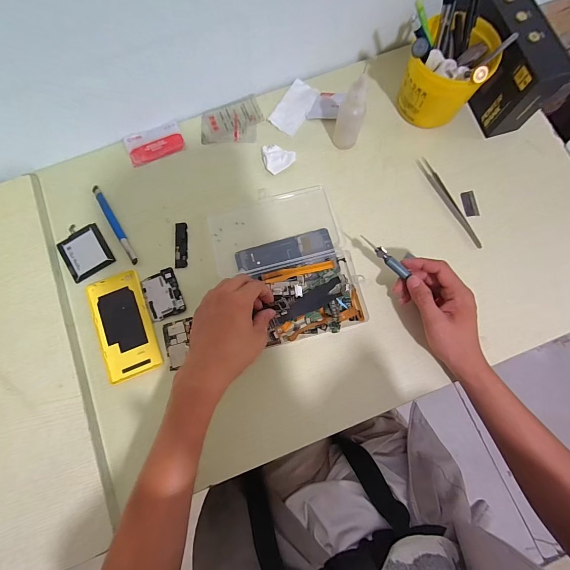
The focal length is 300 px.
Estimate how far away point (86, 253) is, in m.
0.417
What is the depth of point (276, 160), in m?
0.445
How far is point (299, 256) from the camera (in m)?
0.393
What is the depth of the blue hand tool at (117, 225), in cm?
42.5
